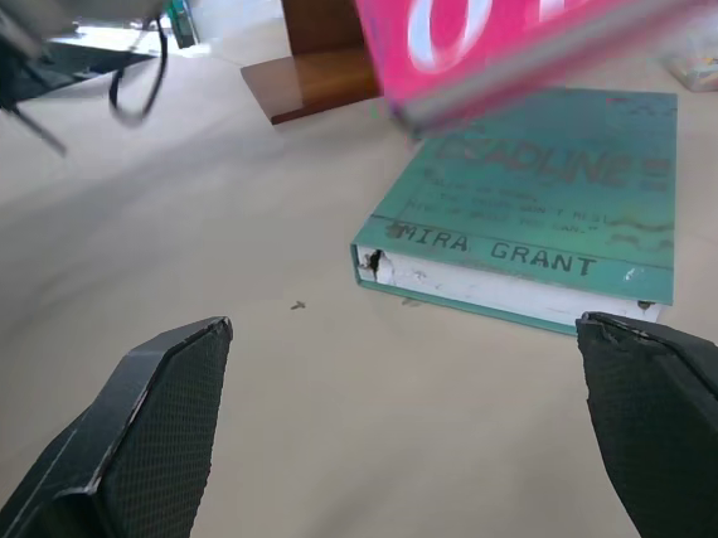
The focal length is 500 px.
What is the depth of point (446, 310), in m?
0.28
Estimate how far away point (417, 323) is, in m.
0.28
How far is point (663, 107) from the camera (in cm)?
35.6
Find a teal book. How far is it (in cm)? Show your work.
Pixel: (530, 216)
Edges: (378, 205), (674, 213)
Span in pixels = sqrt((674 - 378)^2 + (213 - 205)^2) = 296 px
Physical span: about 16.7 cm
Depth = focal length * physical span / span in pixels = 500 * 16.7 / 296 = 28.2 cm
